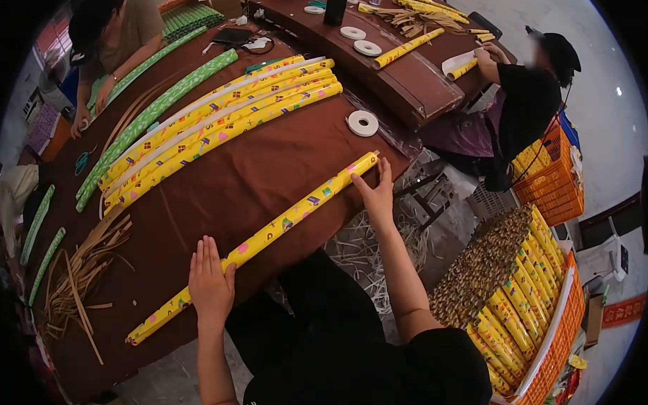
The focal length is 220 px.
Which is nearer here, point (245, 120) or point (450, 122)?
point (245, 120)

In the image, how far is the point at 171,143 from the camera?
1.329 feet

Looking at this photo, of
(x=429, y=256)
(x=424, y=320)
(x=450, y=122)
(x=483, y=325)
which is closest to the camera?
(x=424, y=320)

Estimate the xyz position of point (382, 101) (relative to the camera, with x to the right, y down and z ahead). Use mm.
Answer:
(159, -279, 537)

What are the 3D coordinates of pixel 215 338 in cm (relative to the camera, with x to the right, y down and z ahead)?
(-18.7, 23.1, 28.3)

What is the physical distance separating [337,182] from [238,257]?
234 mm

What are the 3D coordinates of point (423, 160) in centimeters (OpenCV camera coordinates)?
(70.5, -30.3, 141.8)

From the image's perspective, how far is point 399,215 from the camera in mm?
1276

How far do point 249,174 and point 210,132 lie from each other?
14.2 centimetres

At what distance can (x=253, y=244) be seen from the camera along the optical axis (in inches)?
14.45

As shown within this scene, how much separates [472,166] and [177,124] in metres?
1.024

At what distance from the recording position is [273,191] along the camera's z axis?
1.413 feet

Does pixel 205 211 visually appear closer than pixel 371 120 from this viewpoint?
Yes

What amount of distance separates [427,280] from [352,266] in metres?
0.859

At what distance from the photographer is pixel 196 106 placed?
437 mm

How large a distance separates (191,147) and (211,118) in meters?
0.089

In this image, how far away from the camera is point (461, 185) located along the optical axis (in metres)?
0.816

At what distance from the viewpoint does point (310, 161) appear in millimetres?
459

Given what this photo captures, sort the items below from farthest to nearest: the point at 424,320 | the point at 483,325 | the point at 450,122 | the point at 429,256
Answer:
the point at 429,256, the point at 450,122, the point at 483,325, the point at 424,320

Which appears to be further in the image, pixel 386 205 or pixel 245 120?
pixel 245 120

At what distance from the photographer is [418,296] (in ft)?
1.212

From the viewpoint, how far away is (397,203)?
1303 millimetres

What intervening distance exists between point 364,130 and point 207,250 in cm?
42.6
